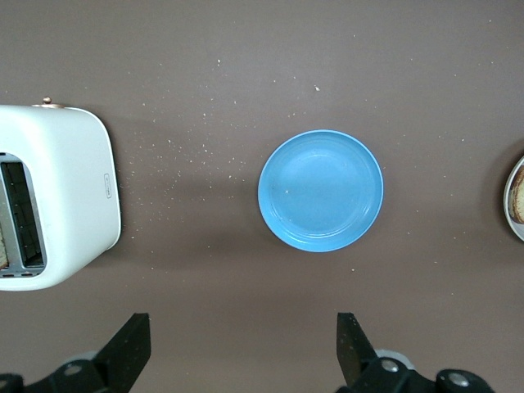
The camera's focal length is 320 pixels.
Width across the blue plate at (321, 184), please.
~0.198 m
